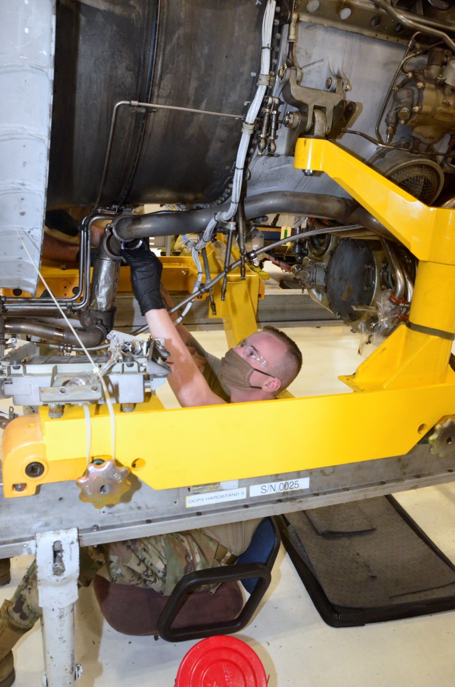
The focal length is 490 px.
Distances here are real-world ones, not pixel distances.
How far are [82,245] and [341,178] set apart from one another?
0.81 metres

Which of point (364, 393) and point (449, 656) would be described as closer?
point (364, 393)

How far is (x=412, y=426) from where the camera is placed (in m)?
1.35

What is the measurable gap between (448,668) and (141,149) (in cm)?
182

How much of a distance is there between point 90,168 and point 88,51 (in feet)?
0.94

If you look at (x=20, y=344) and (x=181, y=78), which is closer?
(x=181, y=78)

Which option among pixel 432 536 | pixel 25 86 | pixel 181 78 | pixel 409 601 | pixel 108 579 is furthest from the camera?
pixel 432 536

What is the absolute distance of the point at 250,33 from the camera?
47.3 inches

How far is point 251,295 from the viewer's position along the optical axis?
249 cm

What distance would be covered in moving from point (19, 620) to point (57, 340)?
954 millimetres

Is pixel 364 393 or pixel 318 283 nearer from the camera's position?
pixel 364 393

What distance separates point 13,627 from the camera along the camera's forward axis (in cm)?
132

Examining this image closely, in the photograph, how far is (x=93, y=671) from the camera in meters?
1.45

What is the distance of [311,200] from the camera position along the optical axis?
1389 millimetres

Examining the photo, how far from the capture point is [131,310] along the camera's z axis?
290 cm

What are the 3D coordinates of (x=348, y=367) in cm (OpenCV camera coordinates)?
(95, 19, 384)

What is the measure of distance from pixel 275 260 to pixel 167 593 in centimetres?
199

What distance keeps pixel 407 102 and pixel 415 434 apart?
36.1 inches

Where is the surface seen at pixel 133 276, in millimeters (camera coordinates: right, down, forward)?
(-304, -218, 1580)

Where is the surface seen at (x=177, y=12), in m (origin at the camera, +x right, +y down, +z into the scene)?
(-0.12, -0.76, 1.12)

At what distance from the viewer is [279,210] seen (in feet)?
4.48

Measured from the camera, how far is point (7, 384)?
1.01 m

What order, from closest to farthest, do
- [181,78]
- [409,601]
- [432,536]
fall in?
[181,78], [409,601], [432,536]
